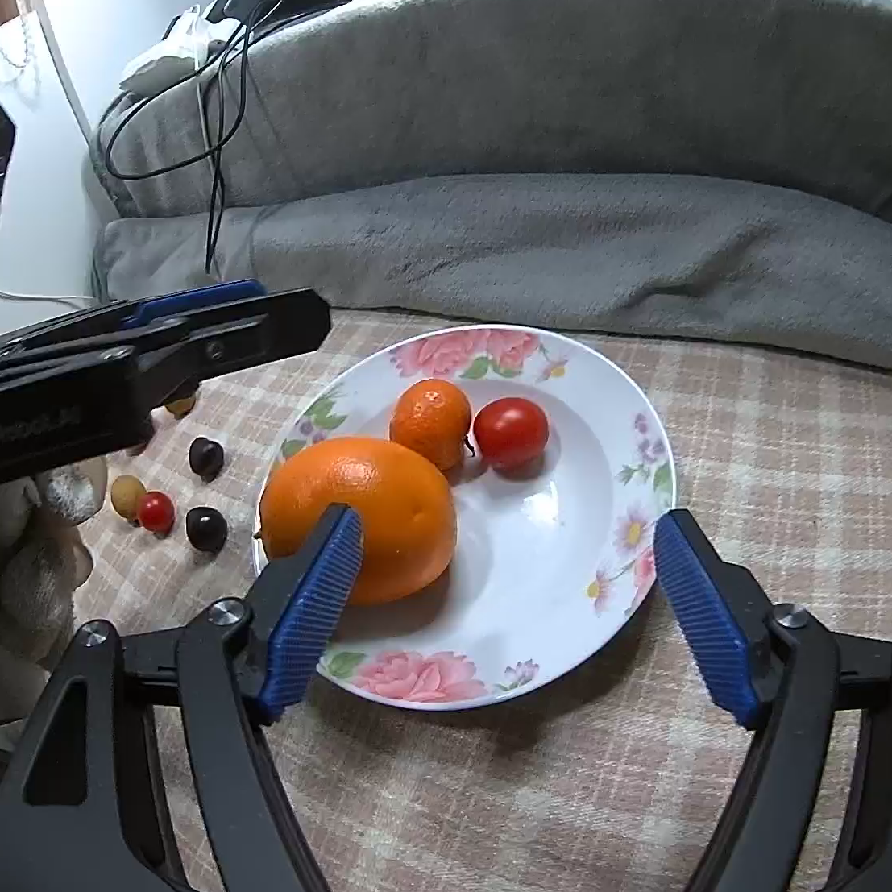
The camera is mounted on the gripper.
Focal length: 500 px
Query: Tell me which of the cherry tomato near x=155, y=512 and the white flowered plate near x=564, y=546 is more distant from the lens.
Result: The cherry tomato
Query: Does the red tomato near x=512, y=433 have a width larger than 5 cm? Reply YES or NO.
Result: NO
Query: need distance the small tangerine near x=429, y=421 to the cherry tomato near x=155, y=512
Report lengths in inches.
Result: 7.1 in
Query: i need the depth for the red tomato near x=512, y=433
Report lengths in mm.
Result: 209 mm
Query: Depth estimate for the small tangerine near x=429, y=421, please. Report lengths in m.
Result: 0.207 m
